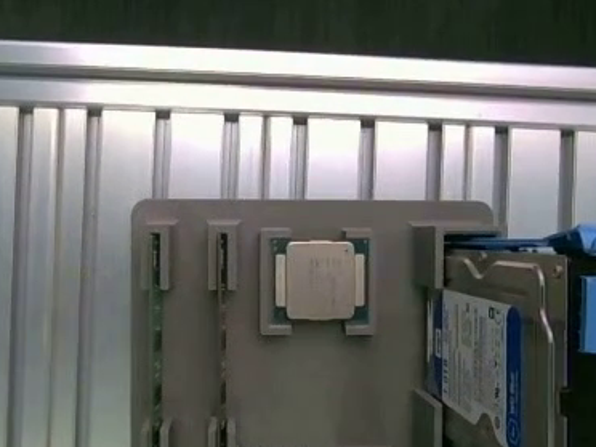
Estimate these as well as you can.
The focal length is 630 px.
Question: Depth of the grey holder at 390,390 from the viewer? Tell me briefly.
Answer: The grey holder at 390,390 sits 36.5 cm from the camera.

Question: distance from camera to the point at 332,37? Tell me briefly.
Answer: The depth of the point at 332,37 is 125.2 cm.

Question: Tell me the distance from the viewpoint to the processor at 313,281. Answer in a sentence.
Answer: From where the picture was taken, the processor at 313,281 is about 34.9 cm away.

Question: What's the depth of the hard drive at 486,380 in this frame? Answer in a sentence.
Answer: Relative to the camera, the hard drive at 486,380 sits at a depth of 28.2 cm.

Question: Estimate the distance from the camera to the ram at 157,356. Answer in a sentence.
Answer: Looking through the camera, the ram at 157,356 is about 34.3 cm away.

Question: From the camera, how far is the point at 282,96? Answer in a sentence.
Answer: Looking through the camera, the point at 282,96 is about 37.2 cm away.

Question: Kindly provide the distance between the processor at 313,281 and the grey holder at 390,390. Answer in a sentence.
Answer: The vector from the processor at 313,281 to the grey holder at 390,390 has a length of 8.0 cm.

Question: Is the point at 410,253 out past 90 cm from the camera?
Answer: no

